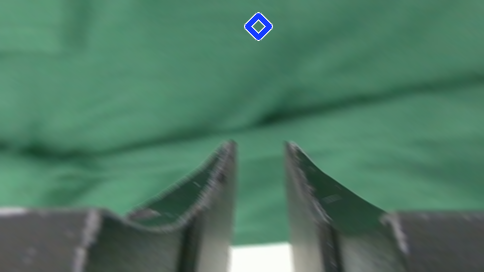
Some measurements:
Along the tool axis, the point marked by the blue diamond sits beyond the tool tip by 13.4 cm.
